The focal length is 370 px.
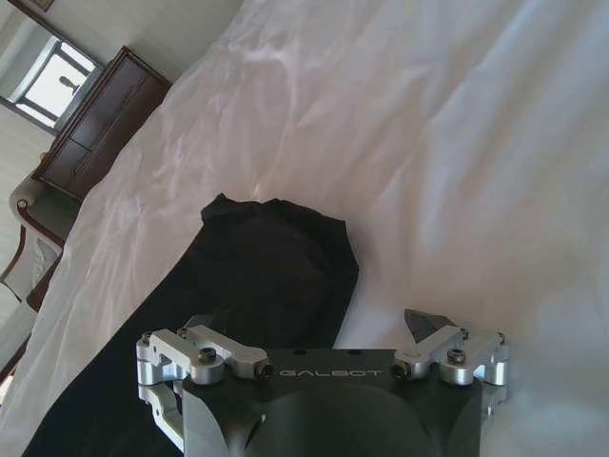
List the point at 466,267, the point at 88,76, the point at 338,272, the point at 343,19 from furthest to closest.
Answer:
1. the point at 88,76
2. the point at 343,19
3. the point at 338,272
4. the point at 466,267

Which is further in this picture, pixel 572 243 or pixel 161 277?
pixel 161 277

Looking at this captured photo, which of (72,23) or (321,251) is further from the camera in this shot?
(72,23)

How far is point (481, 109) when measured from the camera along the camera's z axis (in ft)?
0.791

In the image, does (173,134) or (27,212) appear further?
(27,212)

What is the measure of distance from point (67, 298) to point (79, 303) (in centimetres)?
17.6

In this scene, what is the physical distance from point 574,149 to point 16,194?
120.70 inches

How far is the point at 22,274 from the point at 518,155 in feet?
12.701

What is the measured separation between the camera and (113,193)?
1073 millimetres

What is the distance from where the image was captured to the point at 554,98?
0.208m

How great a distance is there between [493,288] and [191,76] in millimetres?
1287

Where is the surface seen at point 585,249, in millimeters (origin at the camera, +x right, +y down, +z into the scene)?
(127, 8, 164)

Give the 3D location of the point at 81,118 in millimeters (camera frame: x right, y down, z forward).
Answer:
(-1538, -798, 2605)

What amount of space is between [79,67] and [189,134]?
9.039ft

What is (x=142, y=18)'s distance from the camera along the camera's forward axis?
2871 millimetres

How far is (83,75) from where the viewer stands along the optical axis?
2.862m

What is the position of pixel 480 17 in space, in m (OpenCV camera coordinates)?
(0.137, -0.164, 0.282)

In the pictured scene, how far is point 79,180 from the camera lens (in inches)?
108.74

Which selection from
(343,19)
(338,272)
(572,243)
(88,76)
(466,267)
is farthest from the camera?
(88,76)

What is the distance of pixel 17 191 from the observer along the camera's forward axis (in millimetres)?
2502

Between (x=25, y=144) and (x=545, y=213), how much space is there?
364.3cm

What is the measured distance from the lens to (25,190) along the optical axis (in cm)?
253.1

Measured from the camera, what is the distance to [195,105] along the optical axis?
92.2 centimetres
